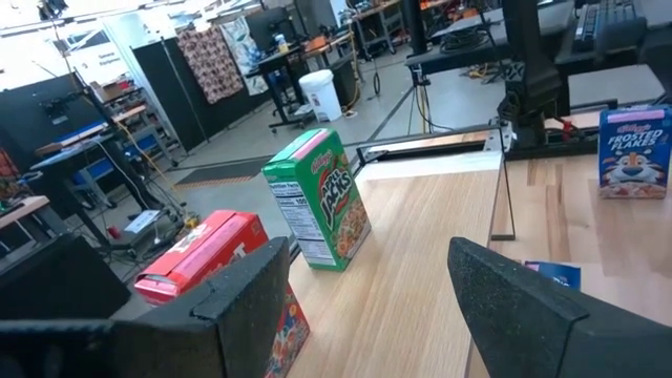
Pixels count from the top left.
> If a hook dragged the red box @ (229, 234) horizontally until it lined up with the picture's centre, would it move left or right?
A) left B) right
B
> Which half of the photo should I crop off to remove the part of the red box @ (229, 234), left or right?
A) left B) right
A
